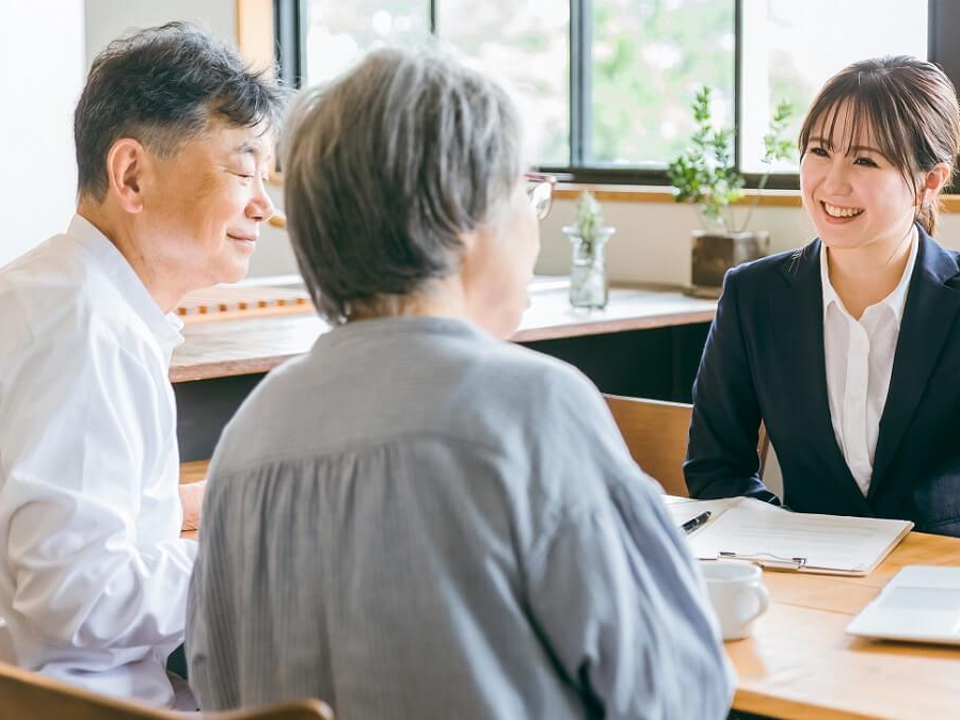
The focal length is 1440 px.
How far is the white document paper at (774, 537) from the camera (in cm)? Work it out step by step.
Edge pixels: (667, 498), (909, 533)
Actual span ≈ 30.3 cm
Span in pixels = √((909 - 667)² + (533 - 498)²) = 245 px
Distance from the camera = focal length × actual span / span in pixels = 1440 × 30.3 / 245 = 178.1 cm
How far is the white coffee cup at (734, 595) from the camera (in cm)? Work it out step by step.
Edge pixels: (734, 559), (734, 640)
Actual span ≈ 8.0 cm
Span in pixels = 640 - 559 = 81 px
Distance from the camera = focal length × actual span / span in pixels = 1440 × 8.0 / 81 = 142.2 cm
